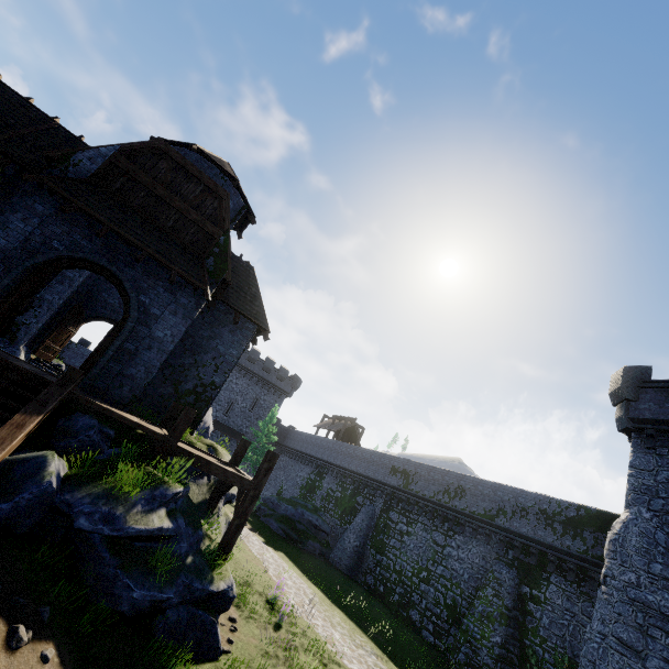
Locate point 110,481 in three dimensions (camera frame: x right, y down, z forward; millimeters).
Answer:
(-4896, 3202, 7751)

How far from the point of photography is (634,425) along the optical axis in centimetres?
1707

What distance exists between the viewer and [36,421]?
7400mm

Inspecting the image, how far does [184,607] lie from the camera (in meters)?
8.47

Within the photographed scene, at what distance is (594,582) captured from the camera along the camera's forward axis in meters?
17.7

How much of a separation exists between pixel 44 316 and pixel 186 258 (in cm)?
1009

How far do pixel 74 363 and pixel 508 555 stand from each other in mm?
47580

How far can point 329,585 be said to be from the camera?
22.7 meters

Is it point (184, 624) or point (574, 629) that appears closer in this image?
point (184, 624)

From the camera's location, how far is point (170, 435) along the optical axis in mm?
9948

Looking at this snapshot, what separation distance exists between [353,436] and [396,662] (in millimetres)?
30908

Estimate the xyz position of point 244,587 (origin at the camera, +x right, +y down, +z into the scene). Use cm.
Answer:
(-372, 1043, 1473)

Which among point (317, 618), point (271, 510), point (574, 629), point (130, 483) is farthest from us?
point (271, 510)

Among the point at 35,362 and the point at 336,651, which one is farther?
the point at 35,362

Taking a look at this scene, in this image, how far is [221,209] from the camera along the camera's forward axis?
1423 centimetres

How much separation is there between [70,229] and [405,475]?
94.6ft

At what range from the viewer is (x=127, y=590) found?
7.17 metres

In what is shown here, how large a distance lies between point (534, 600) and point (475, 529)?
476 centimetres

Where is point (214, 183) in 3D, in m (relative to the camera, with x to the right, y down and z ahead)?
(-4.89, -6.13, 14.16)

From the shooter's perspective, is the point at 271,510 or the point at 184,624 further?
the point at 271,510

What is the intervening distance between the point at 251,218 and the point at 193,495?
14400 millimetres

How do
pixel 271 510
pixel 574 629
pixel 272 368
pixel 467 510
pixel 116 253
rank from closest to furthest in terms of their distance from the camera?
pixel 116 253, pixel 574 629, pixel 467 510, pixel 271 510, pixel 272 368

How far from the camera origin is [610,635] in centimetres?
1355
